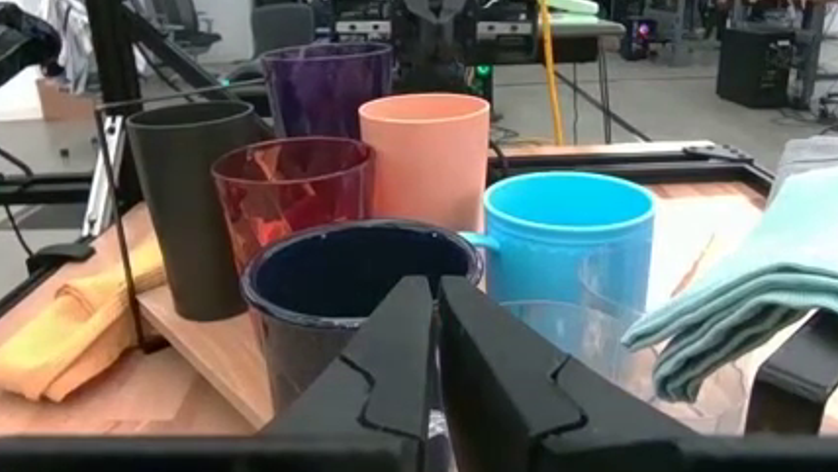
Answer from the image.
Input: To move the view from the blue mug at (549,269) over to the purple cup at (327,77), should the frame pan left or right?
Output: Left
Input: Suppose the picture is shown in a mirror. Does the black cup at (183,136) then appear on the right?
Output: Yes
Input: Told to pick the object farther left in the photo, which should the robot choose: the purple cup at (327,77) or the black cup at (183,136)?
Output: The black cup
Input: Compared with panning right, does panning the camera left carry more or less chance of the blue mug at (549,269) blocking the middle of the view?
Output: Less
